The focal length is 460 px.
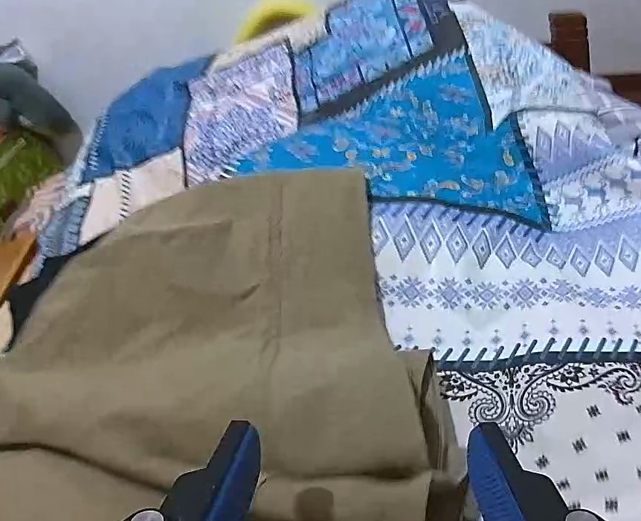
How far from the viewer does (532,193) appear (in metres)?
0.327

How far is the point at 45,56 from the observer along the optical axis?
1358 millimetres

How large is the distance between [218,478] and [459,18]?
1.723ft

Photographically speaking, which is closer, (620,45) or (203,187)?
(203,187)

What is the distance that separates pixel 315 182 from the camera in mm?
318

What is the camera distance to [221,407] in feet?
0.583

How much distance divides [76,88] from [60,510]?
5.581 feet

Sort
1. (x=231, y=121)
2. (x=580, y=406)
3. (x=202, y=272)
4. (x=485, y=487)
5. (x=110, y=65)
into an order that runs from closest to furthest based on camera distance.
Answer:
(x=485, y=487) → (x=580, y=406) → (x=202, y=272) → (x=231, y=121) → (x=110, y=65)

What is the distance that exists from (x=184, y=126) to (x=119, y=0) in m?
1.029

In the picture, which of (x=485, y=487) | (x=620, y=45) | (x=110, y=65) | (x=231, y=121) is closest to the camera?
(x=485, y=487)

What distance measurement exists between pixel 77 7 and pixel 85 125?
0.479m

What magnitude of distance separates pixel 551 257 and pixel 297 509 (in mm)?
228

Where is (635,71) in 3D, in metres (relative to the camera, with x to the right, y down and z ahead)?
(1.071, -0.713, 1.242)

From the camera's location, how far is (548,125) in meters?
0.318

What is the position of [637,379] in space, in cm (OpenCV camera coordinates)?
(16.6, 5.8, 19.3)

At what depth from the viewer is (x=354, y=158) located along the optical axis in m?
0.348

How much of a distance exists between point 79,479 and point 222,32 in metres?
1.443

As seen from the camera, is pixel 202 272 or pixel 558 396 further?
pixel 202 272

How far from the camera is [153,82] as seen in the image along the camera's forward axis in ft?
2.341

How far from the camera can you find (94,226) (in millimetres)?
592

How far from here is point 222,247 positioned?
29.0 centimetres

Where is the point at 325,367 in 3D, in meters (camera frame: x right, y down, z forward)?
(0.002, 0.043, 0.184)

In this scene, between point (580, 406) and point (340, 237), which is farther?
point (340, 237)
